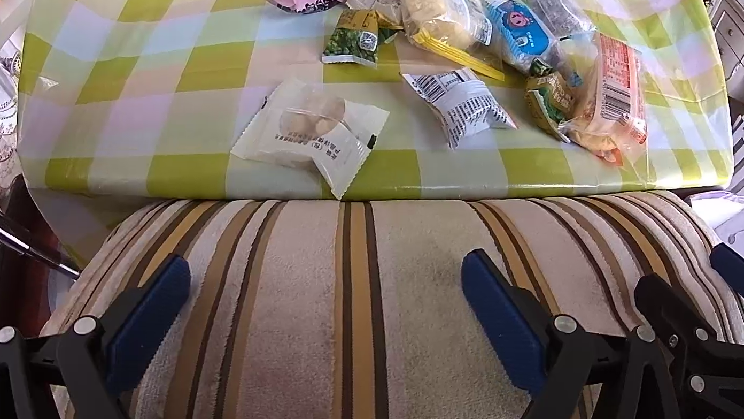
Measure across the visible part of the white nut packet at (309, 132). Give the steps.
Actual span ≈ 4.8 cm
Opposite edges: (295, 167), (326, 92)
Span in the image = √((326 - 295)² + (167 - 92)²) = 81 px
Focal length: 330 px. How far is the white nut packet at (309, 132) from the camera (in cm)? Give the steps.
Distance from the camera = focal length · actual span / span in the image = 330 · 4.8 / 81 = 19.6 cm
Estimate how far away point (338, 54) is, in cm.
22.6
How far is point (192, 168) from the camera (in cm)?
19.2
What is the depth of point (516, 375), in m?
0.062
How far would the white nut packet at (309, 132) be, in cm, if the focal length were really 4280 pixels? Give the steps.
Distance from the camera = focal length · actual span / span in the image = 4280 · 4.8 / 81 = 253.6 cm
